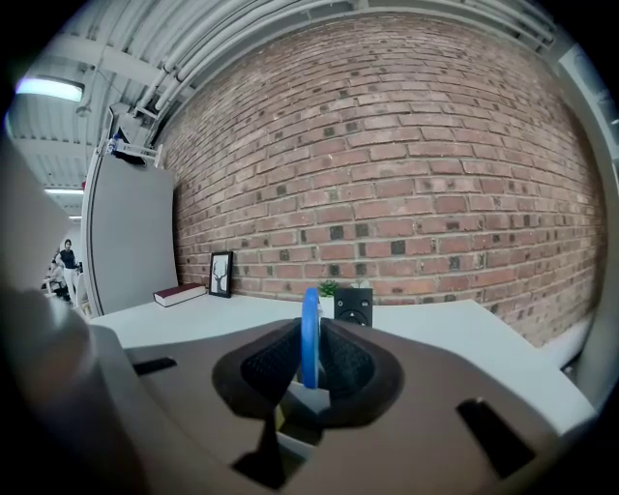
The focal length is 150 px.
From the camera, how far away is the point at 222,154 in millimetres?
616

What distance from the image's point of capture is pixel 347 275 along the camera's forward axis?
0.445 meters

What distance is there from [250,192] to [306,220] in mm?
279

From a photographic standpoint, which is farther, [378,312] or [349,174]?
[349,174]

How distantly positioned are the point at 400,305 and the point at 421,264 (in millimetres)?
137

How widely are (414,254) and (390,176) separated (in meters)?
0.243

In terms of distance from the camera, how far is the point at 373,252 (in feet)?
1.362

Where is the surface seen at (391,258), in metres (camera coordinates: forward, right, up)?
(0.398, 0.236, -0.033)

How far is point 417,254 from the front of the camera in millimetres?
371

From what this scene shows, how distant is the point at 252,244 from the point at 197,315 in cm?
33.7

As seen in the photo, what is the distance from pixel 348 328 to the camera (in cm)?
8.7

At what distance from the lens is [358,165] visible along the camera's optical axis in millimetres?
410

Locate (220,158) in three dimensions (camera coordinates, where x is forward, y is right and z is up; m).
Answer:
(0.624, -0.479, 0.471)

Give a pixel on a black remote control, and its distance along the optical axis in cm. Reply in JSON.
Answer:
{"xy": [354, 307], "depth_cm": 14.3}

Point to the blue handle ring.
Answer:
[310, 333]

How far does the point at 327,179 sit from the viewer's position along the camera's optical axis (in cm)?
44.7

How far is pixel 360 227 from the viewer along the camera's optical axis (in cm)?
42.4

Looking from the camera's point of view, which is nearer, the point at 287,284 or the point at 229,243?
the point at 287,284

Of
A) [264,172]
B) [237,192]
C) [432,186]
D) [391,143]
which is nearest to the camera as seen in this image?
[432,186]
